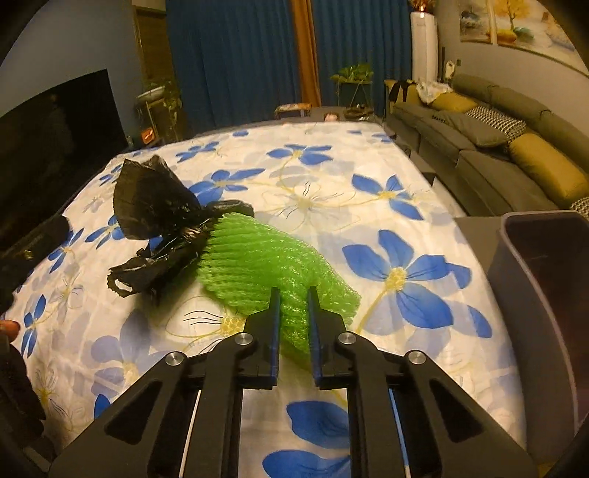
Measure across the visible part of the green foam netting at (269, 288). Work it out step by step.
Real span ≈ 6.0 cm
Edges: (248, 314), (308, 244)
Apparent span = sqrt((308 - 248)^2 + (314 - 244)^2) = 92 px
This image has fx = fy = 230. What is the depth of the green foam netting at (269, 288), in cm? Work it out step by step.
Distance from the camera = focal length * real span / apparent span = 230 * 6.0 / 92 = 15.0 cm
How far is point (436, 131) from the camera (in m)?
1.282
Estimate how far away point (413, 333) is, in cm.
12.7
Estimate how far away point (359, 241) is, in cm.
19.3
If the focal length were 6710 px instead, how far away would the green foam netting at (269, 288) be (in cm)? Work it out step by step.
Distance from the camera = focal length * real span / apparent span = 6710 * 6.0 / 92 = 437.6 cm
